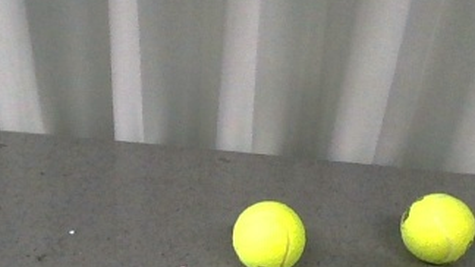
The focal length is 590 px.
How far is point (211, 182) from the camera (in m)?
0.69
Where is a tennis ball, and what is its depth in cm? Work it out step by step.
Location: (269, 235)
Opposite edges: (233, 237), (304, 237)
Size in pixels = 304 - 233 = 71 px
Physical size ≈ 6.4 cm
Depth = focal length · physical size / size in pixels = 590 · 6.4 / 71 = 53.2 cm
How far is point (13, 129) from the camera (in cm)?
78.9
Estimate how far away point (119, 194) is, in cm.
65.9
